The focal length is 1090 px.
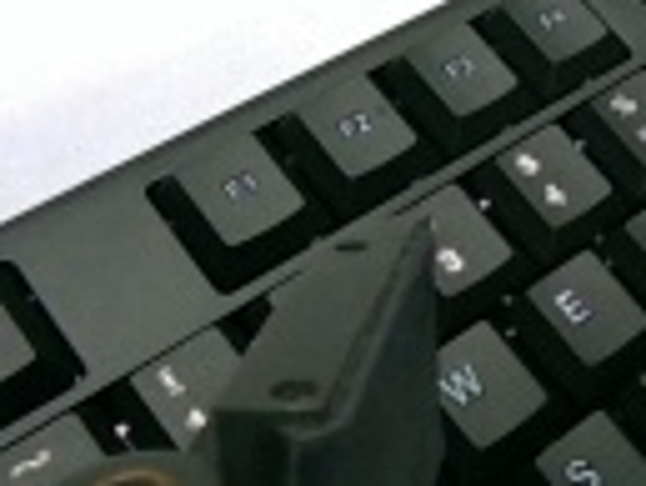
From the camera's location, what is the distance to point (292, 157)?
0.527ft

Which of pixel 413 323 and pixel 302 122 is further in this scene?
pixel 302 122

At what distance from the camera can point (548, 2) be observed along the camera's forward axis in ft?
0.559

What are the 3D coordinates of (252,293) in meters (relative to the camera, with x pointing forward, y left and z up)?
(0.150, 0.008, -0.007)

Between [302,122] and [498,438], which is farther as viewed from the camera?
[302,122]

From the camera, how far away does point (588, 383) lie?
14.3cm

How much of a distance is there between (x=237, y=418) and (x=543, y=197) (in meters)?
0.089

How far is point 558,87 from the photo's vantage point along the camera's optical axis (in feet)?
0.544

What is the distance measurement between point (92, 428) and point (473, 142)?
6.4cm

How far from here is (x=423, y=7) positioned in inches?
7.83

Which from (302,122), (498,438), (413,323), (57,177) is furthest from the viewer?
(57,177)

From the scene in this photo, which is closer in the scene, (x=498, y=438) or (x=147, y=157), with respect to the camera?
(x=498, y=438)

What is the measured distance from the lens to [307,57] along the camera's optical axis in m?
0.193

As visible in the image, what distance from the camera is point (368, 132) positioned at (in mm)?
157

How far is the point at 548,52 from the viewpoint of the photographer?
16.5 centimetres

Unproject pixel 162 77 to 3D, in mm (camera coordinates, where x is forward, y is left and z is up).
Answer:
(189, 25, 27)

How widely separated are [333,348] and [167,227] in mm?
77

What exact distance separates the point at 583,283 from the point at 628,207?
0.018m

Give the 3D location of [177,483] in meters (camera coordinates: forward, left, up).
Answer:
(0.074, 0.009, -0.015)

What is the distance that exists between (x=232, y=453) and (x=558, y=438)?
77mm

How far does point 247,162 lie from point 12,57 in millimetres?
55

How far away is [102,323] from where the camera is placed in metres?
0.148

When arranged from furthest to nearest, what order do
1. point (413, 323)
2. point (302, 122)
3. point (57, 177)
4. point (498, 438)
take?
point (57, 177), point (302, 122), point (498, 438), point (413, 323)
